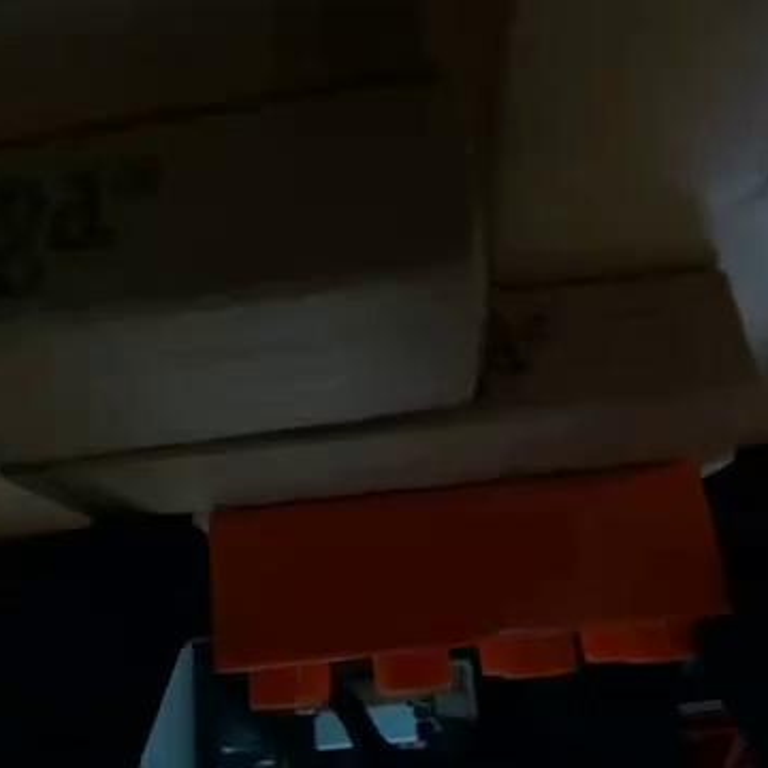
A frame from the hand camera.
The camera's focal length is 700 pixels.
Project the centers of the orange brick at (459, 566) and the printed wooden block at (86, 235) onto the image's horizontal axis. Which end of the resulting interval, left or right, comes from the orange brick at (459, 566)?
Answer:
right
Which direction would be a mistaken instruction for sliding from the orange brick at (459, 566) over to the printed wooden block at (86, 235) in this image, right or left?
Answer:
right
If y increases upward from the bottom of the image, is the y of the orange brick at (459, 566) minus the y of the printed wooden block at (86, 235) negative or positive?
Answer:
negative
